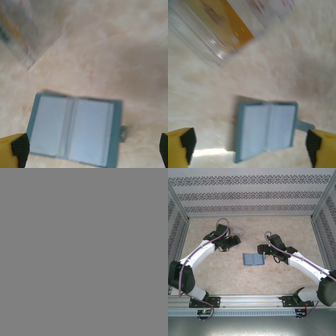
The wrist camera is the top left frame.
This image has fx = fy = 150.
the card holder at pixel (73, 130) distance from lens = 9.5 in
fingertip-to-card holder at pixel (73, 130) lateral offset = left 1.3 in
